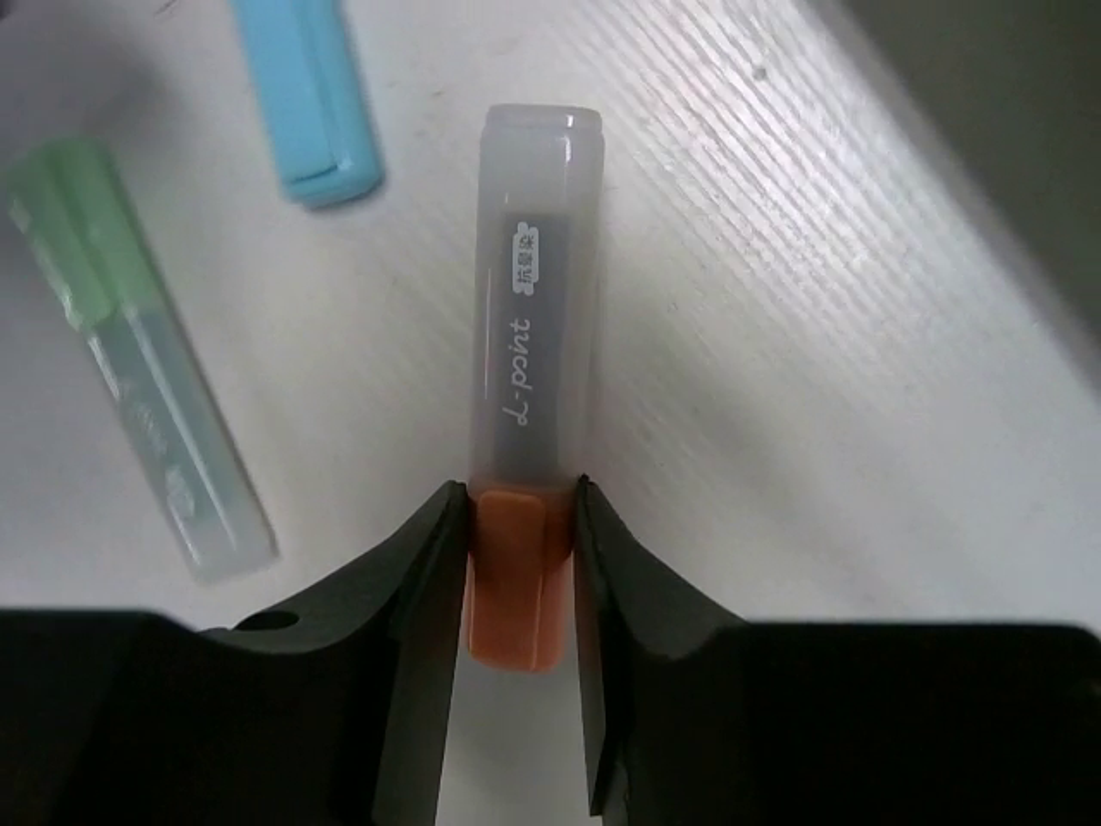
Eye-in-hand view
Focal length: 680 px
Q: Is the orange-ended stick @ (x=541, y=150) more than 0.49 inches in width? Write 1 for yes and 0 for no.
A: 1
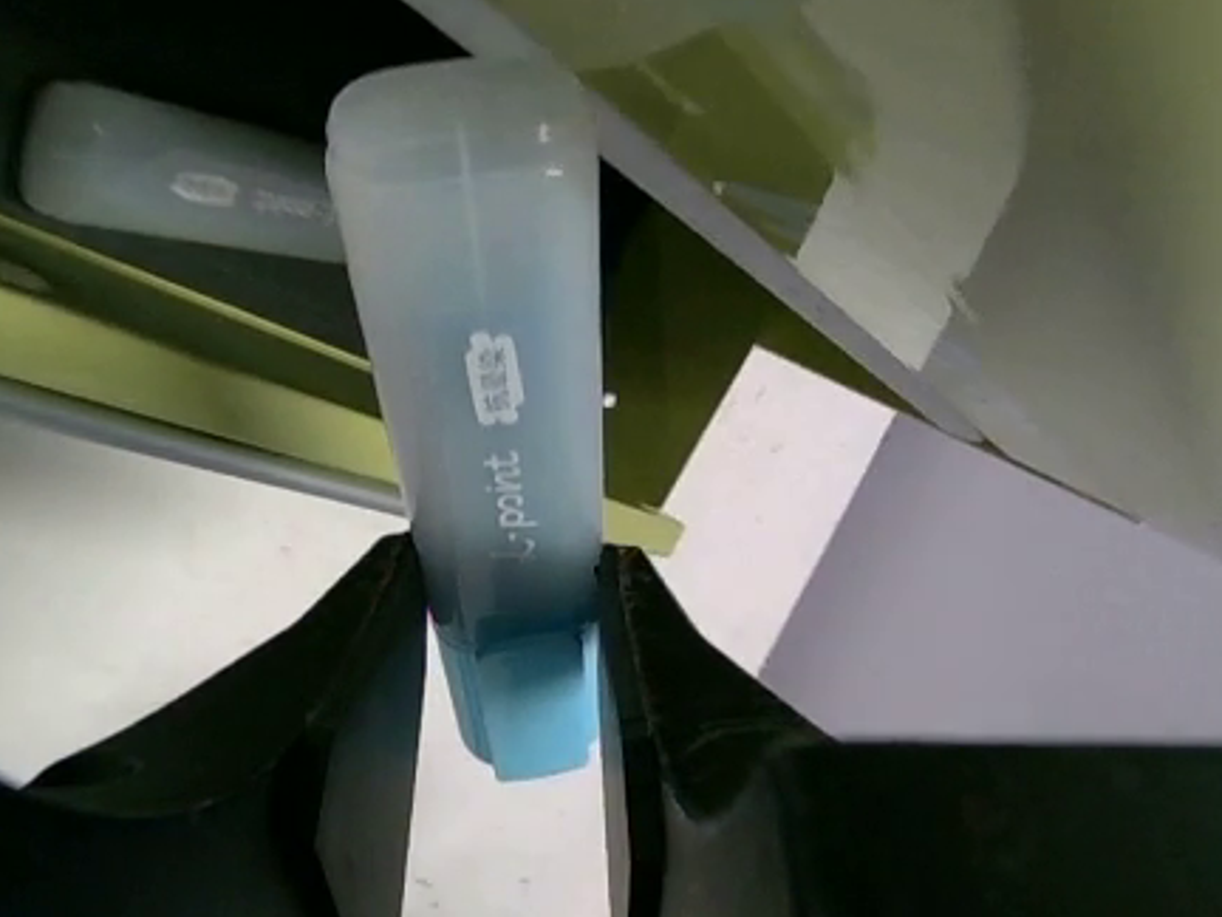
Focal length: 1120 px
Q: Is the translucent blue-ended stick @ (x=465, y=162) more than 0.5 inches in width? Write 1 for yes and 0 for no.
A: 1
